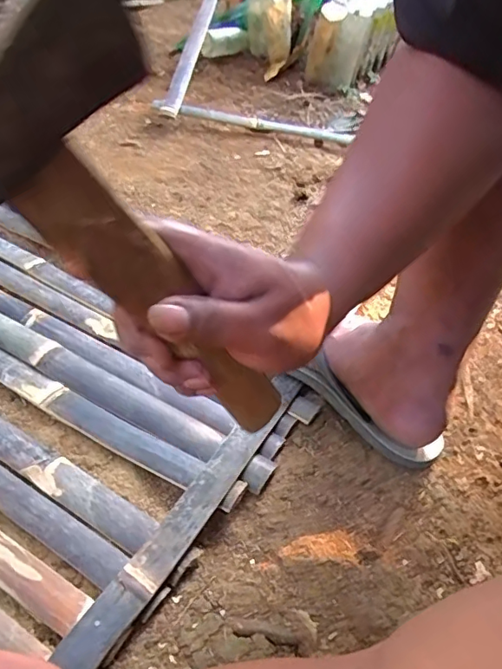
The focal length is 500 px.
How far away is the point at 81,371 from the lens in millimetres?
541

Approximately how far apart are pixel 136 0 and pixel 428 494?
2.472 metres

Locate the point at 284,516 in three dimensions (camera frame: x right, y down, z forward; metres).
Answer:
(0.032, 0.173, 0.462)

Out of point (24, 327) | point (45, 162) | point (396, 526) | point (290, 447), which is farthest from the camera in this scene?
point (24, 327)

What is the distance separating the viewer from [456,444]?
55.8 centimetres

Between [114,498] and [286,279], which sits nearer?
[286,279]

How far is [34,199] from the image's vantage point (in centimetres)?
18.6

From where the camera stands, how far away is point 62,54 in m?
0.173

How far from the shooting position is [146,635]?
35.3 centimetres

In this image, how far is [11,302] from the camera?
2.036ft

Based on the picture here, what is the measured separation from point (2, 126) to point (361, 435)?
45.4 centimetres

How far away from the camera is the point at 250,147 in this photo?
1131 mm

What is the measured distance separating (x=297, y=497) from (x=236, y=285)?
291 millimetres

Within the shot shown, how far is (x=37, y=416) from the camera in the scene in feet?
1.664

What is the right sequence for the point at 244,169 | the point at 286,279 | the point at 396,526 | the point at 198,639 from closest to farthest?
the point at 286,279
the point at 198,639
the point at 396,526
the point at 244,169

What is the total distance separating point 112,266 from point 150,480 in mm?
302

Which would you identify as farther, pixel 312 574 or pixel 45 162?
pixel 312 574

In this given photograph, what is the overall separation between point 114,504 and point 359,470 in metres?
0.247

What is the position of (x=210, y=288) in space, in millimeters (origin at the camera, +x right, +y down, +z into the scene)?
(-21, -23, 260)

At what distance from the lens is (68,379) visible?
534 millimetres

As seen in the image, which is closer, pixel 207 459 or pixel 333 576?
pixel 333 576

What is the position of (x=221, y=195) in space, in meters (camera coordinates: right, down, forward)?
(-0.057, -0.252, 0.963)

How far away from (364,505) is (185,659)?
22.6 centimetres
